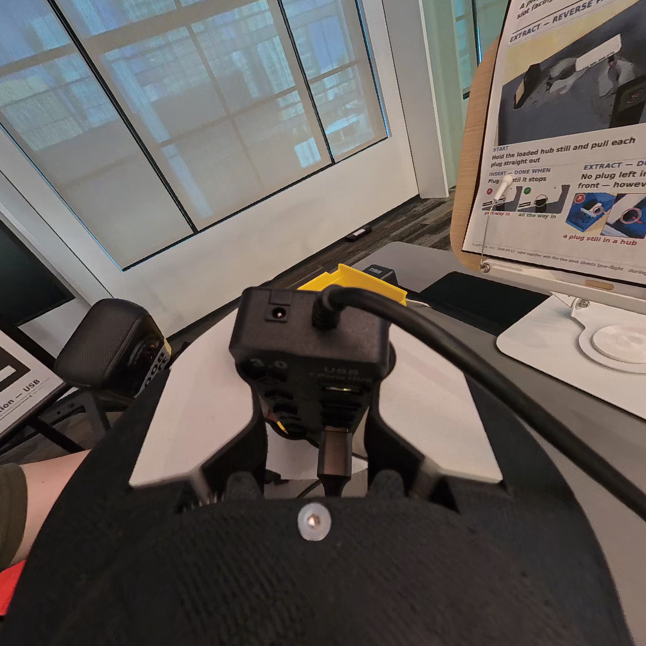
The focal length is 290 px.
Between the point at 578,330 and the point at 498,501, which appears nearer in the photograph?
the point at 498,501

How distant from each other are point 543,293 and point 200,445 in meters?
0.547

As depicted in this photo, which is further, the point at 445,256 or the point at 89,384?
the point at 445,256

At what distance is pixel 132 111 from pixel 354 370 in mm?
3005

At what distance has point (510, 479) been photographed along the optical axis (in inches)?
2.40

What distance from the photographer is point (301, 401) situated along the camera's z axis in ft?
0.360

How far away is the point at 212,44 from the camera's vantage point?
2.224m

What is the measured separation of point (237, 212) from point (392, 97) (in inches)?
77.01

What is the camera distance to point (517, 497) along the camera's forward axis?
0.058m

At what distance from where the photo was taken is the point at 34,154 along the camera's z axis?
6.583ft

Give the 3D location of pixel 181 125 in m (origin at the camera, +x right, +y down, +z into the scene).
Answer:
(-1.153, -1.602, 2.309)

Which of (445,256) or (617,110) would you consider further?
(445,256)

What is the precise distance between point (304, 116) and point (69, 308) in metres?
2.579

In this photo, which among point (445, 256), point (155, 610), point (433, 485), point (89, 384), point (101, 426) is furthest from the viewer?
point (101, 426)

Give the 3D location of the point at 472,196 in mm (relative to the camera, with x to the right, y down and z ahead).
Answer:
(177, -150, 342)

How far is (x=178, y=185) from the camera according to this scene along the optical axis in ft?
7.984

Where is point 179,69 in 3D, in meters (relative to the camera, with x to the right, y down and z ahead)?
(-1.109, -1.952, 2.186)

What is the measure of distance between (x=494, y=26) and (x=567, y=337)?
4.646 meters

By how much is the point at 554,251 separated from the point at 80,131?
2995 millimetres

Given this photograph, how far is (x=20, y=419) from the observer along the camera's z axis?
674 mm

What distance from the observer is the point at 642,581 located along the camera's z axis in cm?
20.5

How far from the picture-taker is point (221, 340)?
0.102 metres

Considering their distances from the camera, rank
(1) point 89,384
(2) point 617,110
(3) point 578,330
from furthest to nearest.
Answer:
(3) point 578,330
(2) point 617,110
(1) point 89,384
